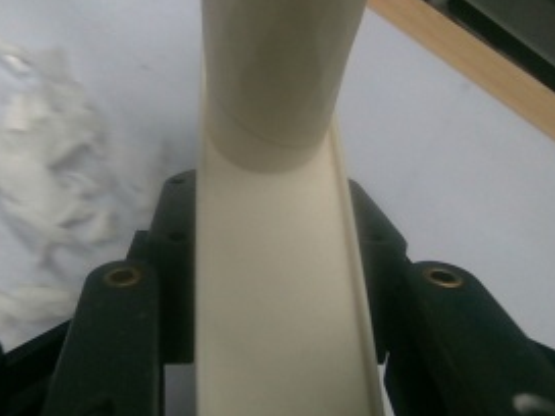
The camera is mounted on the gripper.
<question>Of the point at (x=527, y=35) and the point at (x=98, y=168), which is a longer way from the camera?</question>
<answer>The point at (x=527, y=35)</answer>
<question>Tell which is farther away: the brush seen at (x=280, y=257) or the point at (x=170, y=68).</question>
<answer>The point at (x=170, y=68)</answer>
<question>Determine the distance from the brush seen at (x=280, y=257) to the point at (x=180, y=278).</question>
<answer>0.018 m</answer>
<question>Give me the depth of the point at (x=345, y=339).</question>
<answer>0.074 m</answer>
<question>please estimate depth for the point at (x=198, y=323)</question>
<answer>0.072 m</answer>
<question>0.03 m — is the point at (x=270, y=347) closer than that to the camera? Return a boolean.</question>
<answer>False</answer>
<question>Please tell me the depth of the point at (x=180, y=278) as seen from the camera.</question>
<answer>0.079 m</answer>
